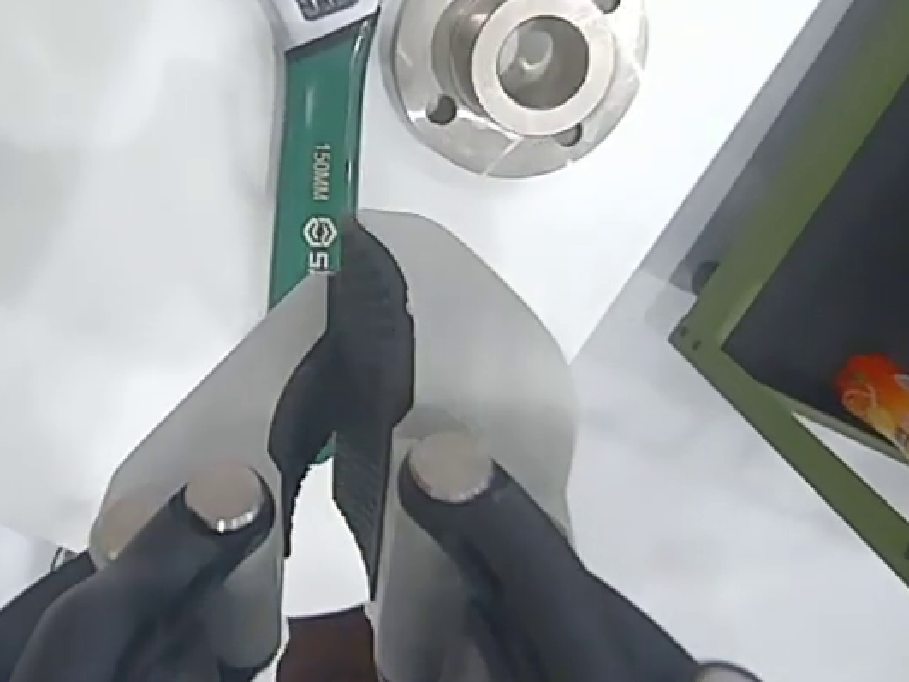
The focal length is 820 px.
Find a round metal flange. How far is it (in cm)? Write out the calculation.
Location: (519, 29)
Edges: (391, 46), (646, 46)
Span in the image = 646 - 391 = 255 px
Actual span ≈ 5.7 cm
Depth = focal length * actual span / span in the image = 820 * 5.7 / 255 = 18.3 cm
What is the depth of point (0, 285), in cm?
20.4
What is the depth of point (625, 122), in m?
0.193
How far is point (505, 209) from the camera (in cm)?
20.0
